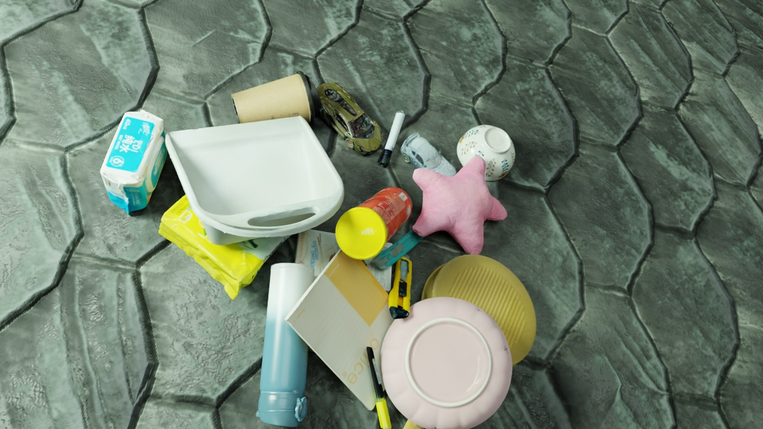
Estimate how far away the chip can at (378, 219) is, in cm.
83.0
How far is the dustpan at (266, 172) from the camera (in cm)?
76.8
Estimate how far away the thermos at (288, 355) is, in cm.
76.7
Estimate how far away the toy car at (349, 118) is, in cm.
99.5
